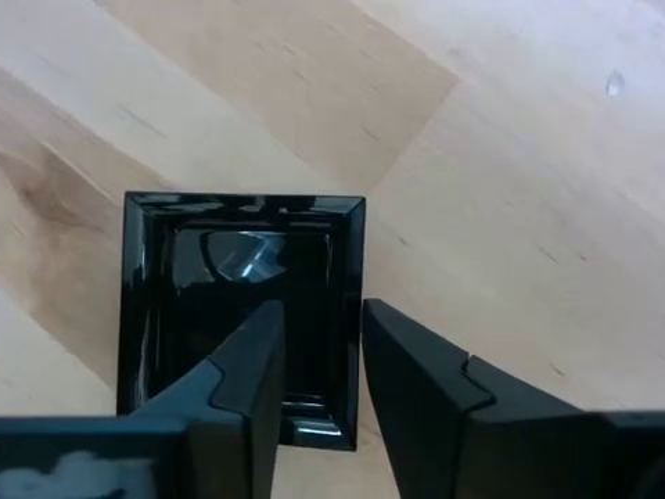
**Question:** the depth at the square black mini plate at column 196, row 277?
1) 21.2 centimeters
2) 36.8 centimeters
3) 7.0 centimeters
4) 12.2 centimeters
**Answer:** 4

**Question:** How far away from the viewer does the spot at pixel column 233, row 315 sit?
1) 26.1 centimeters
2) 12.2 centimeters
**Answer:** 2

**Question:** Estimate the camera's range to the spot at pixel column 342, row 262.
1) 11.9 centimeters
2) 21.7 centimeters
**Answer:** 1

